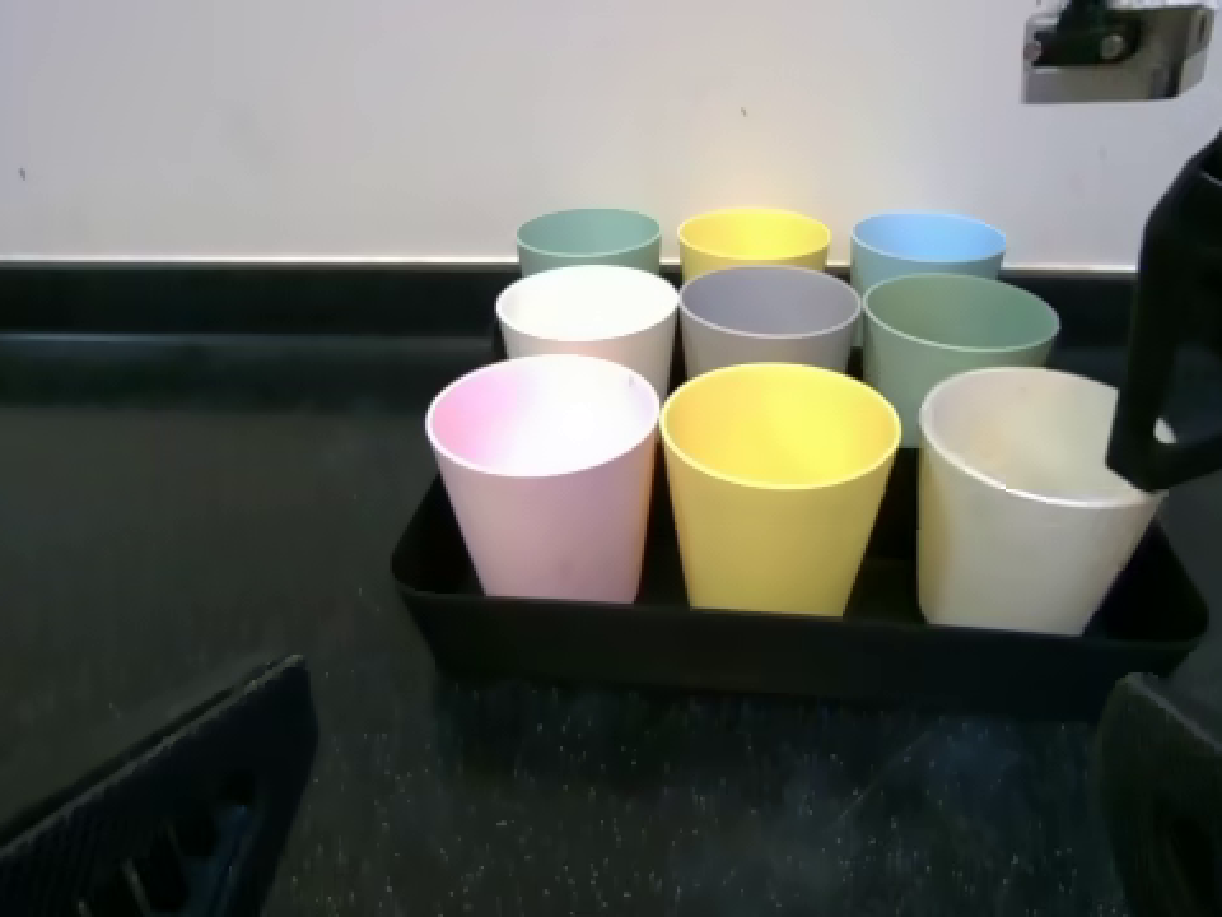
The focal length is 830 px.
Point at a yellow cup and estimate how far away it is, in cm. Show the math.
Position in the image: (777, 429)
Endpoints: (768, 609), (784, 365)
Size in pixels = √((784 - 768)² + (609 - 365)²) = 245 px
Real size ≈ 8.9 cm
Distance = focal length × real size / size in pixels = 830 × 8.9 / 245 = 30.2 cm
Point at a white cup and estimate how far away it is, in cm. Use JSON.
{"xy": [1032, 518], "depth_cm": 24.7}
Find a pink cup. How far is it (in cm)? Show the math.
Position in the image: (540, 424)
Endpoints: (532, 597), (545, 355)
Size in pixels = √((545 - 532)² + (597 - 355)²) = 242 px
Real size ≈ 8.7 cm
Distance = focal length × real size / size in pixels = 830 × 8.7 / 242 = 29.8 cm
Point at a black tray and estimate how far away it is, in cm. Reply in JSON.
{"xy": [869, 658], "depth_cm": 27.3}
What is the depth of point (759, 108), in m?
0.448
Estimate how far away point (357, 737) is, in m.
0.274
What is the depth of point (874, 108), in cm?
44.4
